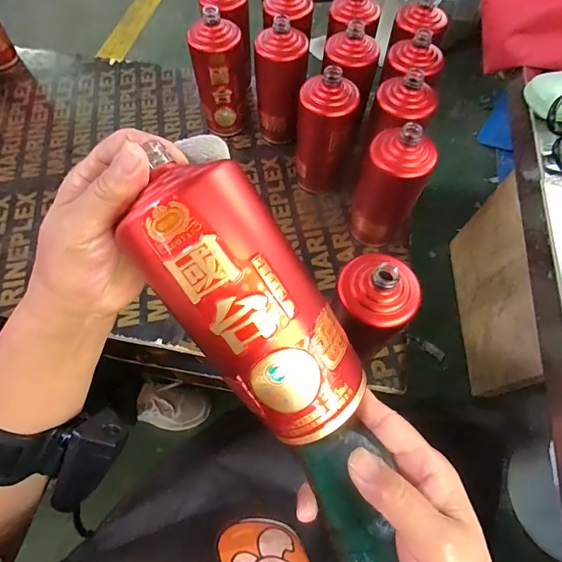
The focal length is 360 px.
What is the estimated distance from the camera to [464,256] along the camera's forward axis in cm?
106.1

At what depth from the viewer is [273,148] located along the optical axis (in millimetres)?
666

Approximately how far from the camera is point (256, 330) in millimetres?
193

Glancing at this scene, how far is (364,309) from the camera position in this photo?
1.157 ft

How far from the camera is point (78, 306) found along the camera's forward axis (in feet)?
0.726

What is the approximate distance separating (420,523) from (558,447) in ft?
0.719

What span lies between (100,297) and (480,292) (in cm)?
98.3

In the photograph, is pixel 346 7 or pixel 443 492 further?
pixel 346 7

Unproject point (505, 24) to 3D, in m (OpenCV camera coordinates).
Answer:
(0.313, -0.356, 0.499)

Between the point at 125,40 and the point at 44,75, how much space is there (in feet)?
3.602

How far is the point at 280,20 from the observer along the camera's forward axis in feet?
1.711

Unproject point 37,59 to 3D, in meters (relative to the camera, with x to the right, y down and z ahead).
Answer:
(-0.513, -0.467, 0.755)

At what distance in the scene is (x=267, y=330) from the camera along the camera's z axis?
195mm

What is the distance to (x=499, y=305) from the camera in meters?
0.897

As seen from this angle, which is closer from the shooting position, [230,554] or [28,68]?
[230,554]

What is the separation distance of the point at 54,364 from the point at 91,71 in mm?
747

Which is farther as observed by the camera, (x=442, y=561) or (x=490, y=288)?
(x=490, y=288)

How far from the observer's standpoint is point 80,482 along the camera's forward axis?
253 mm

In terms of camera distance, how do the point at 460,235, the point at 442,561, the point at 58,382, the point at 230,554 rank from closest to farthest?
the point at 442,561 → the point at 230,554 → the point at 58,382 → the point at 460,235

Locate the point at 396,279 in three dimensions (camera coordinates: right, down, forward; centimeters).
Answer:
(10.8, -0.1, 33.5)

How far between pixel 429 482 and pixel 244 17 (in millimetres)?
731

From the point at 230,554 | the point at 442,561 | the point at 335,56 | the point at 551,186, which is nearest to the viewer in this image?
the point at 442,561

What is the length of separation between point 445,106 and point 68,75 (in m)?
1.329
